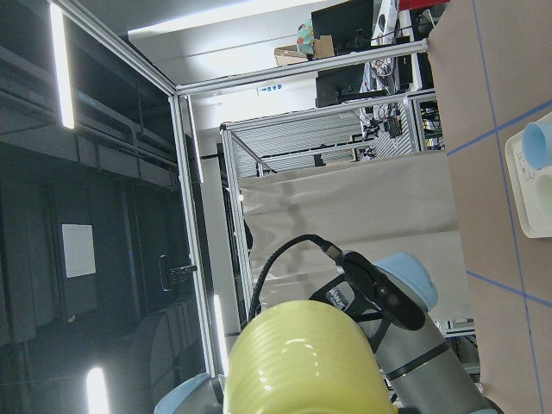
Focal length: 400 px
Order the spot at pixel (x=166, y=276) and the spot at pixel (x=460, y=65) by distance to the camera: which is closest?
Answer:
The spot at pixel (x=460, y=65)
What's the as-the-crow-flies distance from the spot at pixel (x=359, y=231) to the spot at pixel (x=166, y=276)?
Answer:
3 feet
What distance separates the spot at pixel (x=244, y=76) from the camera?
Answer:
5 feet
